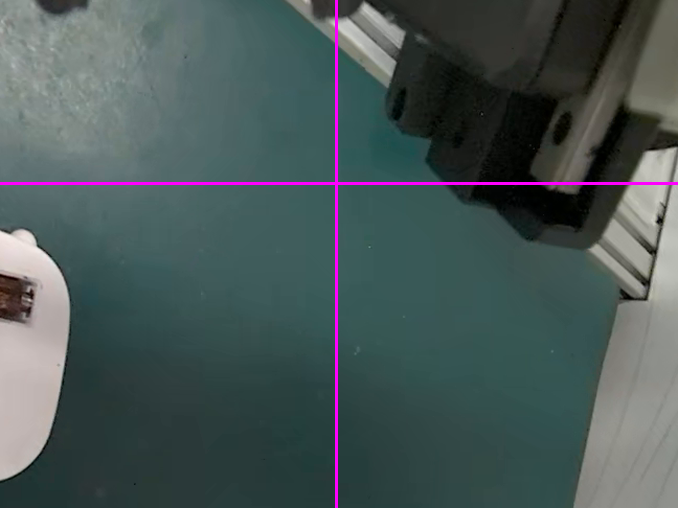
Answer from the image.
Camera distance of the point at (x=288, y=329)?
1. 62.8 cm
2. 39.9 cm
2
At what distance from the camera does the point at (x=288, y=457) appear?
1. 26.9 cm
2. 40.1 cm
2
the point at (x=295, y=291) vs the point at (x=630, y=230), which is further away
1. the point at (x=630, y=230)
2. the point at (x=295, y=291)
1
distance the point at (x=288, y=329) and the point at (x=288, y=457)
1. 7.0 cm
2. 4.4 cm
1
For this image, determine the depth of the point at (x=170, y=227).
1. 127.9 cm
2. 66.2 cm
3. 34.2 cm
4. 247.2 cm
3
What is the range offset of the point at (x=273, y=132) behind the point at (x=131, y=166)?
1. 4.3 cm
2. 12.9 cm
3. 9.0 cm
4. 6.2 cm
4
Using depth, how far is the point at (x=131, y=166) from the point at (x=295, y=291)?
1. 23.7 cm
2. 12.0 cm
2
